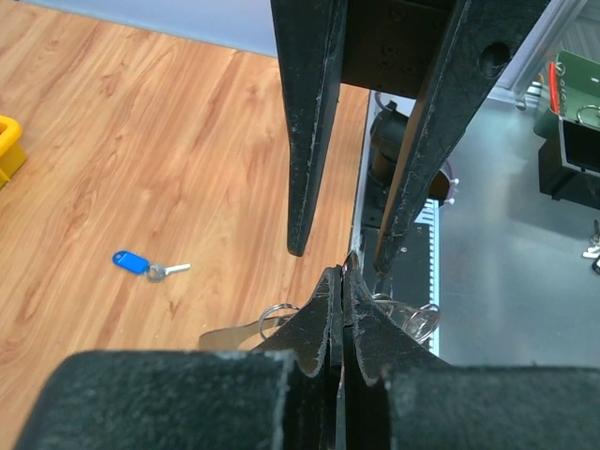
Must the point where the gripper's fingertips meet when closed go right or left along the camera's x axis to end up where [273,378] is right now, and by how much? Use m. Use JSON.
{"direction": "left", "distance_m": 0.018}

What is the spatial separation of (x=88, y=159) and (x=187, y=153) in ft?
0.448

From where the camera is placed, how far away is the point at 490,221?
607 millimetres

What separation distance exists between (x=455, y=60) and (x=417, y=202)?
45 millimetres

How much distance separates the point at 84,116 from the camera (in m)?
0.662

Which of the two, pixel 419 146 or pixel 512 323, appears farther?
pixel 512 323

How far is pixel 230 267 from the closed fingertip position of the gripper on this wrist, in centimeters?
41.2

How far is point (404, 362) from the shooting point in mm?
73

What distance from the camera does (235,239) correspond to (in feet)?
1.861

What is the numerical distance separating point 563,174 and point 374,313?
0.640 meters

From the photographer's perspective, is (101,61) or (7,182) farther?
(101,61)

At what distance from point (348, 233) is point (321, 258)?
5.8 cm

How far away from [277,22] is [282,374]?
105mm

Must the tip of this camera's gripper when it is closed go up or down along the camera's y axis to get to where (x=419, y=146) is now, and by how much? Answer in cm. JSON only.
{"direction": "up", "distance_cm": 4.3}

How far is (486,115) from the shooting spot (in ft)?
2.414

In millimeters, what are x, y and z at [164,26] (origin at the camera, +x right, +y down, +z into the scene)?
(-269, -397, 847)

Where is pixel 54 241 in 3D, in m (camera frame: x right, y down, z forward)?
(-0.309, 0.021, 0.549)

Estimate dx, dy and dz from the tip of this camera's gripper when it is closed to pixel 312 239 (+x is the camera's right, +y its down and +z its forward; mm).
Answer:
(4, 2, 426)

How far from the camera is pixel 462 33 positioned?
104 millimetres

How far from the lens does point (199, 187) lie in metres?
0.609

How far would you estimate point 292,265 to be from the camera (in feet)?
1.810

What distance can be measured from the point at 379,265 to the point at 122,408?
12.2cm

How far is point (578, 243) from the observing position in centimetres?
59.8

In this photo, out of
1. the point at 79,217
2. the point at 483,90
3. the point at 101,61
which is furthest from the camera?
the point at 101,61

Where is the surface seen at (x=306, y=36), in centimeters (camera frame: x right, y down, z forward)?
(0.2, -5.3, 11.4)

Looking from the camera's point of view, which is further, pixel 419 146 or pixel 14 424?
pixel 14 424

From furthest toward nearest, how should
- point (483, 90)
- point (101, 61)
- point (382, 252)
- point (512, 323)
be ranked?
point (101, 61)
point (512, 323)
point (382, 252)
point (483, 90)
